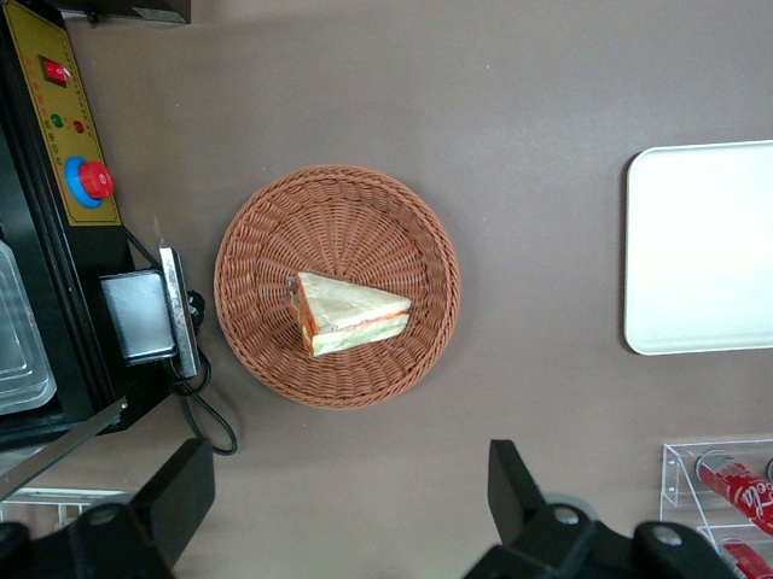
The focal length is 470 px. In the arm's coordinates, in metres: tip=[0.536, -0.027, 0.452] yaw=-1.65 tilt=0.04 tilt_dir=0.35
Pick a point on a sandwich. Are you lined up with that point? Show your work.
Sandwich: pixel (350, 314)
Spot straight below the gripper: (383, 295)
Offset right in the image ≈ -0.034 m
Offset up in the image ≈ -0.014 m
Image right, in the arm's axes = (cos(yaw), sin(yaw)) = (cos(-1.65), sin(-1.65)) = (-0.079, -0.997)
Image up, in the arm's axes = (-sin(yaw), cos(yaw)) = (0.997, -0.079)
Move = offset right × image right + offset up × image up = -0.034 × (-0.079, -0.997) + (-0.014) × (0.997, -0.079) = (-0.011, 0.035) m
Target = tip + move = (0.536, -0.027) + (-0.011, 0.035) = (0.525, 0.008) m
Distance to move = √((-0.011)² + 0.035²) = 0.037 m
Lined up (within 0.02 m)? 0.037 ≥ 0.02, so no
